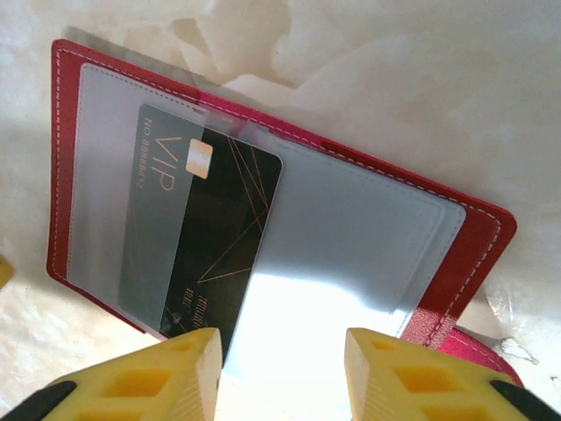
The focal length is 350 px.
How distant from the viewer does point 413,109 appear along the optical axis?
0.095 metres

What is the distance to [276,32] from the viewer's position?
0.331 feet

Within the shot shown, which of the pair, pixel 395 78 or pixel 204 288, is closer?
pixel 395 78

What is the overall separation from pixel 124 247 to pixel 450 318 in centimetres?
11.7

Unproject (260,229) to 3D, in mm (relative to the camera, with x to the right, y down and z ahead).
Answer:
(-6, 5, 108)

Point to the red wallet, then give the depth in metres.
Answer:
(457, 263), 0.096 metres

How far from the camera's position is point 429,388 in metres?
0.072

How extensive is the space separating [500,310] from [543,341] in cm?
1.5

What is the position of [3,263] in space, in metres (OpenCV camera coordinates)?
(-0.143, 0.025, 0.176)

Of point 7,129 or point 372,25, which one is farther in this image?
point 7,129

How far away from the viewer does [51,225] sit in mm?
147

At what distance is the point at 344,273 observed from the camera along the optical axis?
0.106 m

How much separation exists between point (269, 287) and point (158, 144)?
0.060 m

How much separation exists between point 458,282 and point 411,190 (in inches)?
1.20

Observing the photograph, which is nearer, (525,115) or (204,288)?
(525,115)

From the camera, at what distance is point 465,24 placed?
0.281 ft

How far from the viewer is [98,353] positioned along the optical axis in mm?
176

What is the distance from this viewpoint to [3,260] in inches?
6.98

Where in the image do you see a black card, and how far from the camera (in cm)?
(219, 237), 11.4 cm
